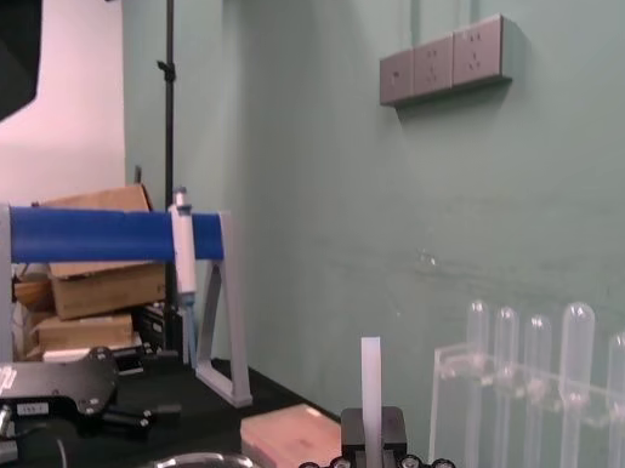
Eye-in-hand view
What's the distance from my viewpoint to the surface at (346, 298)? 104.8 cm
Report the depth value at the surface at (527, 75). 69.4 cm
Distance of the surface at (160, 274) from the lens? 184.7 cm
is the camera less than 100 cm away from the surface at (488, 201)
Return a boolean. true
Between the surface at (160, 274) and the surface at (528, 258), what's the distance? 146.6 cm
which is nearer, the surface at (392, 300) or the surface at (187, 56) the surface at (392, 300)
